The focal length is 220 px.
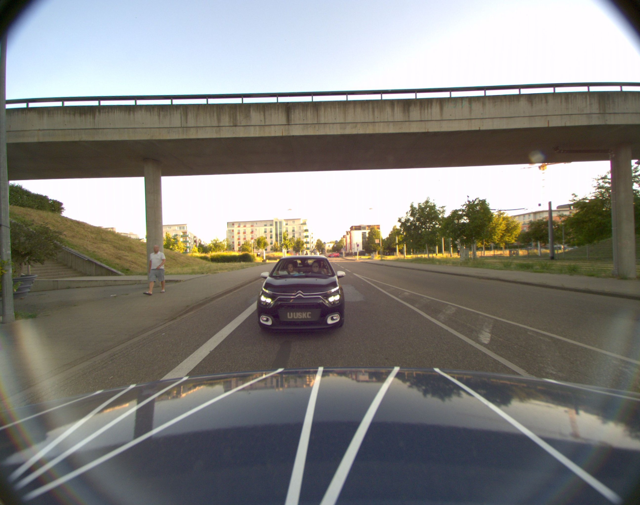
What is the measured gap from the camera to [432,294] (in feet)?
27.6

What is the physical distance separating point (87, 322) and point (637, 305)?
14.9 meters

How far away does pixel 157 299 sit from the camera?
7.73 meters

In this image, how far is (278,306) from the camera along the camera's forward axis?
3833 mm

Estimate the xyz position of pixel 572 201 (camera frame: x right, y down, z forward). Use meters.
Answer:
(27.10, -5.73, 24.23)

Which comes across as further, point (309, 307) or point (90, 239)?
point (90, 239)

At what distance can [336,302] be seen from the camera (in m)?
4.10

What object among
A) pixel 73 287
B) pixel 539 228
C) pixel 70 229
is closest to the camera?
pixel 73 287

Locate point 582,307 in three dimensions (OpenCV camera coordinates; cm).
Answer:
(725, 147, 623)

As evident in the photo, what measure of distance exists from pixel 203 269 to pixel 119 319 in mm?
14362

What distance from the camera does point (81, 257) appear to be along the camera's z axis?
1440 cm

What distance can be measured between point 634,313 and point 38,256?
18.7 metres

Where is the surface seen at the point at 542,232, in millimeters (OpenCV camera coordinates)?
(27735, -2782, 28174)

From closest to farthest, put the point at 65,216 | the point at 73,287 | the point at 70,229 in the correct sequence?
the point at 73,287
the point at 70,229
the point at 65,216

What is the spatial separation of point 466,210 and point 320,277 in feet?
66.4

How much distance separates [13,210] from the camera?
1646 cm

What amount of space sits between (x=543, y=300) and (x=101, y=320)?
1255cm

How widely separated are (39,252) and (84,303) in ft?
13.0

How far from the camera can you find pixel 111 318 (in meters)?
5.61

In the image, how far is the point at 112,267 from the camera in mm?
15254

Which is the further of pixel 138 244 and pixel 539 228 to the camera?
pixel 539 228

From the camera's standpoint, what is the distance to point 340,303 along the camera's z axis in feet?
13.3

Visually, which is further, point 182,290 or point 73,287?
point 73,287
